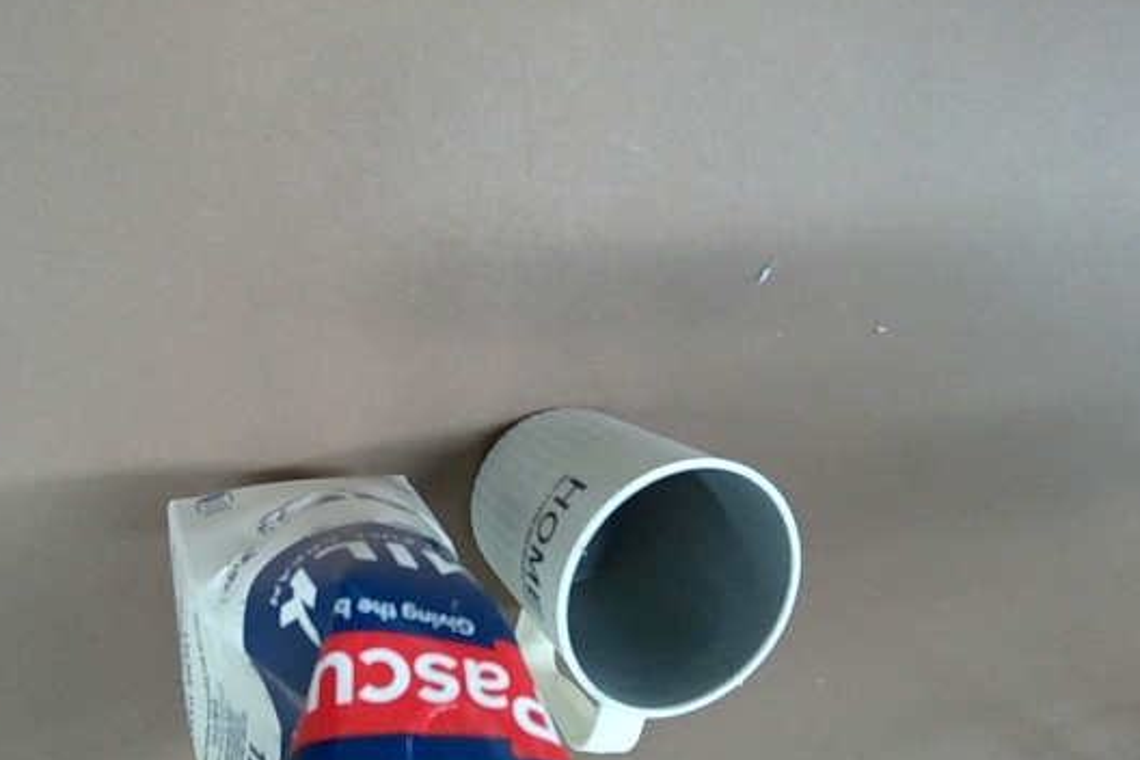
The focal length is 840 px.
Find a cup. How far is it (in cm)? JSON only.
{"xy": [644, 553], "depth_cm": 32.8}
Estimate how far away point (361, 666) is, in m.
0.130
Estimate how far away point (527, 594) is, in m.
0.271
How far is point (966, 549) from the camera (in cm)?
41.5
